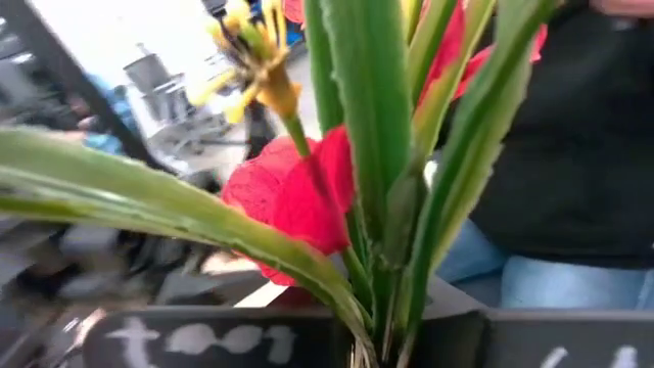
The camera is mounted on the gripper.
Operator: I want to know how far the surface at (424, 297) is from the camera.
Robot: 6.3cm
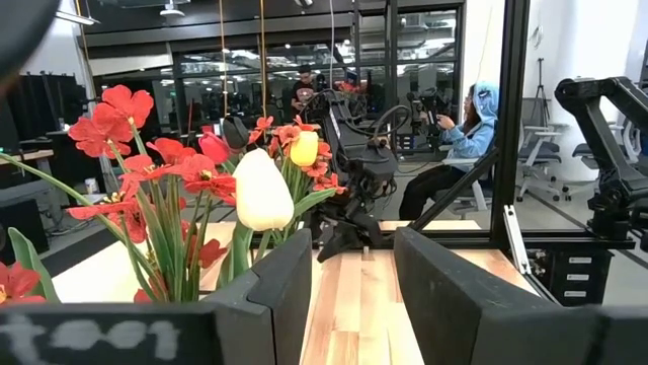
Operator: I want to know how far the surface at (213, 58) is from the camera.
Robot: 473.7cm
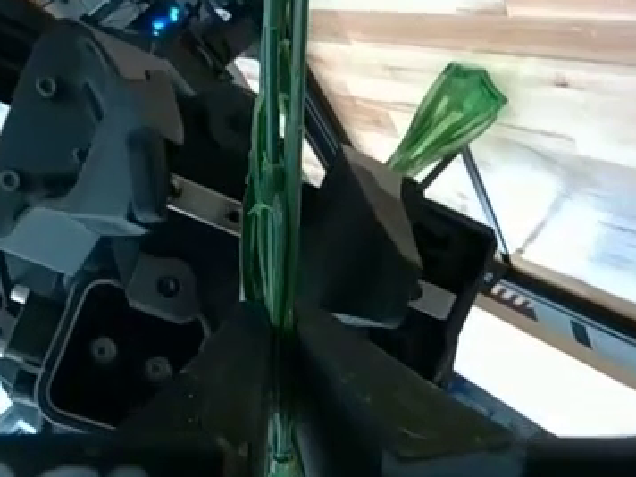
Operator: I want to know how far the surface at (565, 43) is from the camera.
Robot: 42.0cm
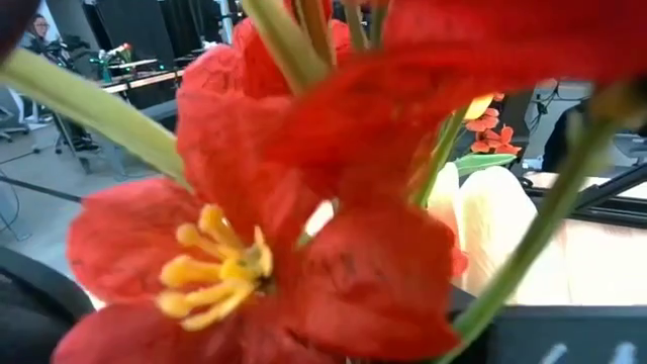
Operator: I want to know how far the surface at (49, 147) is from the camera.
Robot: 388.5cm
